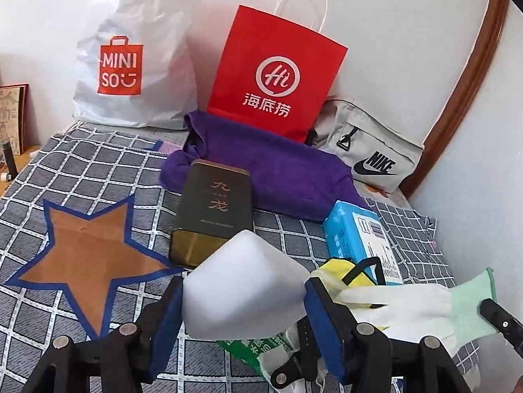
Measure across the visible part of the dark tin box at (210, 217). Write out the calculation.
True size: about 7.7 cm
Edge pixels: (176, 209), (253, 228)
Apparent size = sqrt((253 - 176)^2 + (228 - 209)^2) = 79 px
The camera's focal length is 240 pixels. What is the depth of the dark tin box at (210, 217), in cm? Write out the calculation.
Distance from the camera = focal length * true size / apparent size = 240 * 7.7 / 79 = 23.4 cm
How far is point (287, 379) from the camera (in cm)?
18.0
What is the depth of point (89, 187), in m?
0.279
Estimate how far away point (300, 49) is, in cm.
36.2
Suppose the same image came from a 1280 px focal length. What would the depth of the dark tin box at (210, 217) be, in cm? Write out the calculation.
Distance from the camera = focal length * true size / apparent size = 1280 * 7.7 / 79 = 124.8 cm
